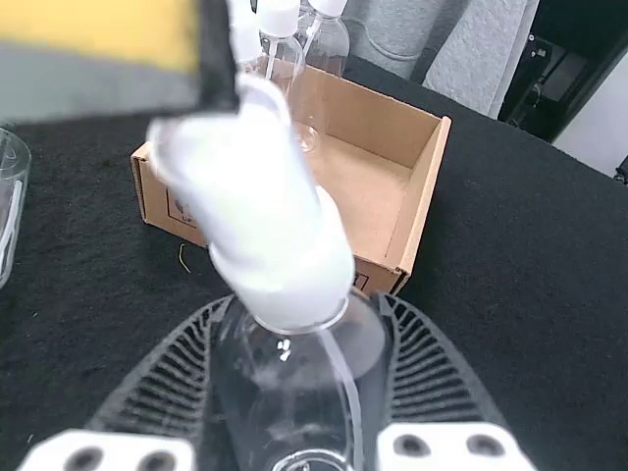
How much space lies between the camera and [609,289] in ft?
1.02

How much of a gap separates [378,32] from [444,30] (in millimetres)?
85

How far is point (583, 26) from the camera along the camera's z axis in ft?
4.56

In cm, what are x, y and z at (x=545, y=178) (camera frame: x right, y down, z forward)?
(19.7, -4.4, 37.3)

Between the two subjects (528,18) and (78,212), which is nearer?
(78,212)

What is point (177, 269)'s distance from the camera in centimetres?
25.4

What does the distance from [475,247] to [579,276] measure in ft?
0.25

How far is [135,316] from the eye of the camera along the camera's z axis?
9.15 inches

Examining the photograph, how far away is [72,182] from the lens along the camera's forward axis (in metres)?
0.28

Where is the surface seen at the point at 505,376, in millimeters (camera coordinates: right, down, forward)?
(112, 83, 254)

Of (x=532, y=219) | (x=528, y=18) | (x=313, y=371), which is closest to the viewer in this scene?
(x=313, y=371)

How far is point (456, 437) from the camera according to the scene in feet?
0.24

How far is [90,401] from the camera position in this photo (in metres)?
0.20

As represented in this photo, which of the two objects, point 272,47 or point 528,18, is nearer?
point 272,47

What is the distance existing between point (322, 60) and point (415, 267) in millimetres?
147

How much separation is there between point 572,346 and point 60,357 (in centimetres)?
28.8

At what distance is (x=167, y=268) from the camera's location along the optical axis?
253 mm

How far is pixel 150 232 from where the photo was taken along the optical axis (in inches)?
10.47

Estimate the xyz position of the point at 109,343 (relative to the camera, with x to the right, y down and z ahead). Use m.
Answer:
(-0.099, 0.056, 0.221)

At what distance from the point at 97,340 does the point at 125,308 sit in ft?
0.07

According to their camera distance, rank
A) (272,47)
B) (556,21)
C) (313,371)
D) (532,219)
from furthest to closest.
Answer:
(556,21) > (532,219) > (272,47) > (313,371)

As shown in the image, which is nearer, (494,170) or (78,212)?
(78,212)

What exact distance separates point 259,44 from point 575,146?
6.112ft
